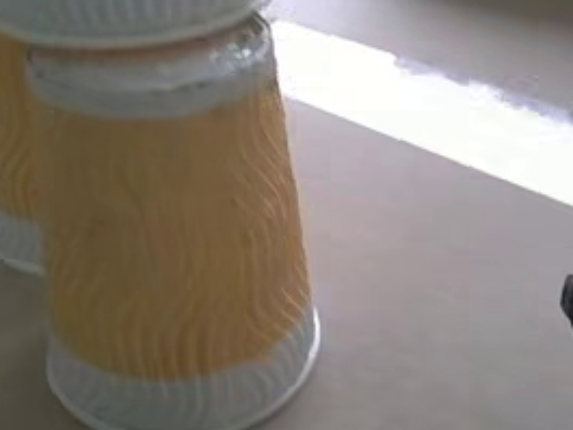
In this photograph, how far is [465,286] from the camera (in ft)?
0.79

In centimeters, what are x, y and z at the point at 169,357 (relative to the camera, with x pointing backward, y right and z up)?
(-18.2, -2.5, -3.0)

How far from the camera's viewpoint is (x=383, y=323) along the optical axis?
229mm

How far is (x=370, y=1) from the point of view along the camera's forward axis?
429 mm

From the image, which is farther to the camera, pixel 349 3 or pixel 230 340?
pixel 349 3

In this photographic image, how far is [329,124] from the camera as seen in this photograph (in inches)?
12.82

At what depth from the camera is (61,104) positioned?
164 millimetres

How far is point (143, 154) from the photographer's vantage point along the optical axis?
0.540ft

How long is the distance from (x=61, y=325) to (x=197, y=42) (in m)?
0.07

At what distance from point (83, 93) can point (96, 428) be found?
3.28 inches

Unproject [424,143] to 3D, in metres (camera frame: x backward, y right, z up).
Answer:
(-0.310, 0.048, 0.025)

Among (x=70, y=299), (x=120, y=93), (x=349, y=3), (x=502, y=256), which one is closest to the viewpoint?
(x=120, y=93)

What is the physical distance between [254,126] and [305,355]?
65mm

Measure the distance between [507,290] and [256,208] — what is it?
91 mm

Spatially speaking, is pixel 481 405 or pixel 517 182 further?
pixel 517 182

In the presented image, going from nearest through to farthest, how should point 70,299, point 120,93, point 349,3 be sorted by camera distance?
point 120,93 → point 70,299 → point 349,3

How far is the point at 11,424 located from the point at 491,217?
0.15 metres

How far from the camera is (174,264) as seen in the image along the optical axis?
173 millimetres

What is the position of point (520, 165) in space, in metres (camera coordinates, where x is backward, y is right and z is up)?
(-0.296, 0.077, 0.017)

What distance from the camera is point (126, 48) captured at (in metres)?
0.16

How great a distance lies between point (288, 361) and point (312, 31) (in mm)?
231

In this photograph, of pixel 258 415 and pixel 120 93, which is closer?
pixel 120 93

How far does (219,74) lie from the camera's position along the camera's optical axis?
16.3 cm
